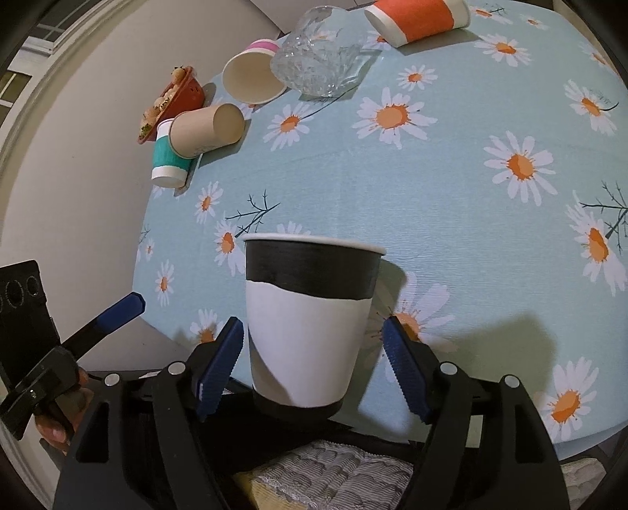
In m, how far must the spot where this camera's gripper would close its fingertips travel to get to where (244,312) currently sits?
0.090

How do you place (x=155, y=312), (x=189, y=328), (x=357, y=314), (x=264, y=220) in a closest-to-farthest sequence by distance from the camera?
(x=357, y=314)
(x=264, y=220)
(x=189, y=328)
(x=155, y=312)

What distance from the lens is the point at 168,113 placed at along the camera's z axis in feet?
0.970

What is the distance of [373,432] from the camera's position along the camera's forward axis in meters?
0.123

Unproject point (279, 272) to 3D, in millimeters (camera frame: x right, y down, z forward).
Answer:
(-12, 4, 95)

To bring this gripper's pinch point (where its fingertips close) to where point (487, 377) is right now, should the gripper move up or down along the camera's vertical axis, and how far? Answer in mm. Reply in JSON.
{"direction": "down", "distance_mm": 28}

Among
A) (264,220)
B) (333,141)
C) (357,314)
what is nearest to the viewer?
(357,314)

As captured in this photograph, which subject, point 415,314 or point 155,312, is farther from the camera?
point 155,312

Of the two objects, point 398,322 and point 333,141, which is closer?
point 398,322

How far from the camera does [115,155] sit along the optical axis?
48.7 centimetres

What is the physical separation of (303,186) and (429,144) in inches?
4.03

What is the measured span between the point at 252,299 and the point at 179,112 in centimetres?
39.9

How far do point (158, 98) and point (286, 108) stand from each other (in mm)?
358

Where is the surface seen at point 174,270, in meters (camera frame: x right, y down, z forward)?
(-0.177, 0.013, 0.279)

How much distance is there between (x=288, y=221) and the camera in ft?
0.621

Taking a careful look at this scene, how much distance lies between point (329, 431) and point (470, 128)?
1.796 ft

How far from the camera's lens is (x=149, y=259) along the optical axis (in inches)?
13.31

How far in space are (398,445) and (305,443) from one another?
0.771ft

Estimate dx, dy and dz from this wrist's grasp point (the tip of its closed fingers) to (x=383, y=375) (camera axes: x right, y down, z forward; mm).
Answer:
(43, 32, 0)

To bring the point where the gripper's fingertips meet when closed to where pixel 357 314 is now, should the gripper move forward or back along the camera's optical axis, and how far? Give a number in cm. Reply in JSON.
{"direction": "back", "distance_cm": 2.7}

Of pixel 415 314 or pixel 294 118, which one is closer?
pixel 415 314

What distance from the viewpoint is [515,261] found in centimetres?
9.9

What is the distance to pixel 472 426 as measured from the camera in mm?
92

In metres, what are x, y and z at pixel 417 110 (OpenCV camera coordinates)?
(0.081, -0.114, 0.144)

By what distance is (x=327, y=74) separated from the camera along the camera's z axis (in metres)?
0.167

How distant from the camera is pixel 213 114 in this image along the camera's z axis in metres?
0.211

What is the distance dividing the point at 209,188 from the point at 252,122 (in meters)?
0.097
